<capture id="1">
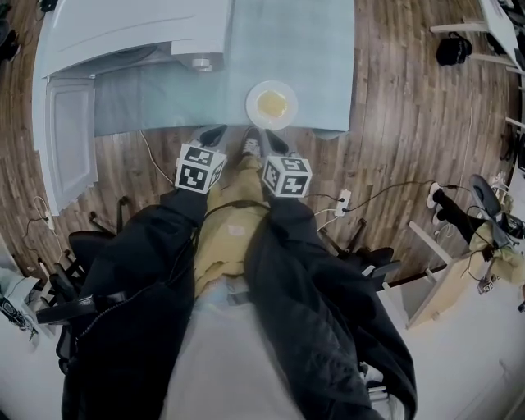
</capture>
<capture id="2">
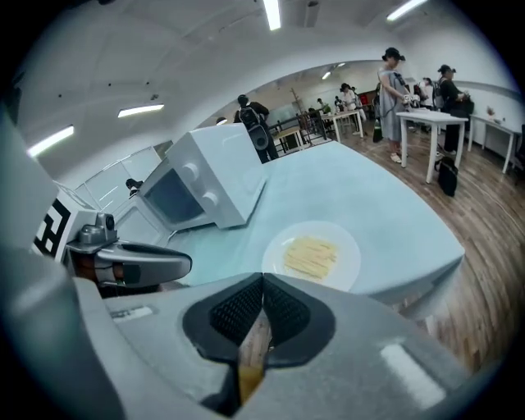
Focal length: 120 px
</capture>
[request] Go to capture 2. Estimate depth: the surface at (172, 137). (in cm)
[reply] About 332.5 cm.
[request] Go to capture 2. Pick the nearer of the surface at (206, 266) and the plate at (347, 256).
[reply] The plate at (347, 256) is closer.
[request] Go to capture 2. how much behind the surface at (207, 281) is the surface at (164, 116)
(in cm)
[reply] Depth difference is 259.6 cm.
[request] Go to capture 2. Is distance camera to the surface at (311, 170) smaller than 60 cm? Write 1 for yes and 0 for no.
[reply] 1
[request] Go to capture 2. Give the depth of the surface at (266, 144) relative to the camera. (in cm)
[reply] I'd say 208.2 cm.
